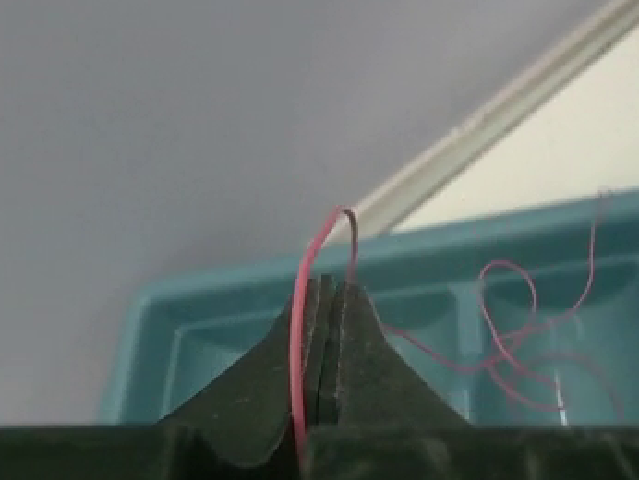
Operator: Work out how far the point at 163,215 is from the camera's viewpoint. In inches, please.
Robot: I'd estimate 20.8 inches.
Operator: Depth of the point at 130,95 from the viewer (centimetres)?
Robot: Around 45.4 centimetres.
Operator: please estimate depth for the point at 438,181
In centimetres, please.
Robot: Its depth is about 59.8 centimetres.
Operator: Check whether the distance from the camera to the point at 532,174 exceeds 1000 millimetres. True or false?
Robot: False.
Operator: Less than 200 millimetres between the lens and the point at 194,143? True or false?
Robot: False.
